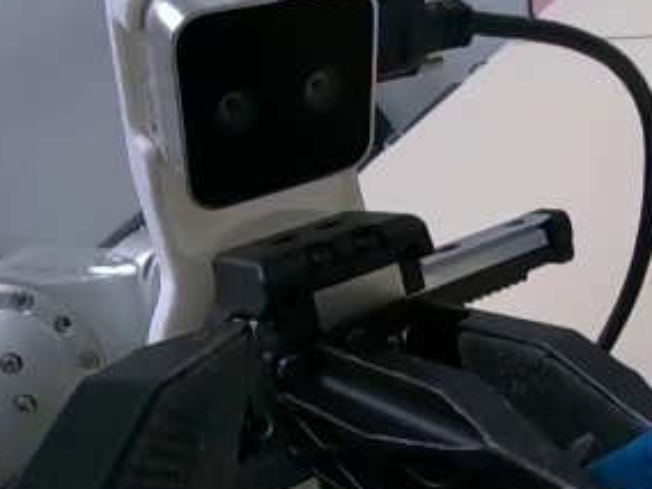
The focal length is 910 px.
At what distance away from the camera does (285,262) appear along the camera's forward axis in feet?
0.549

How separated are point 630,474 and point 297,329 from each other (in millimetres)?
77

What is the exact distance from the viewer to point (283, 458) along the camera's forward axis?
173 mm

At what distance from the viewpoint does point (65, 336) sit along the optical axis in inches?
9.50

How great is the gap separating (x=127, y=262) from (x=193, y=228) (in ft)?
0.267

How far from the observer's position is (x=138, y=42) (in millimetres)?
160

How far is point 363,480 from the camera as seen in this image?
0.476 ft

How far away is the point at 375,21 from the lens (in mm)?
169

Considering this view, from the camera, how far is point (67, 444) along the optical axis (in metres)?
0.074

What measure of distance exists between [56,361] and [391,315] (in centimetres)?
10.2

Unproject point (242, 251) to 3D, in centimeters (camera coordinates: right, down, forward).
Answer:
(-1.5, 0.1, 17.5)

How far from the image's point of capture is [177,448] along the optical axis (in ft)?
0.256

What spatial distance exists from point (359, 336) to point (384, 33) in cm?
5.9

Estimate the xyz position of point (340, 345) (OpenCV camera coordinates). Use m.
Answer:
(0.003, 0.018, 0.163)

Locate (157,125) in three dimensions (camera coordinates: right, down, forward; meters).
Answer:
(-0.029, -0.021, 0.165)

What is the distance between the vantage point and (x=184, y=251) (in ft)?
0.585
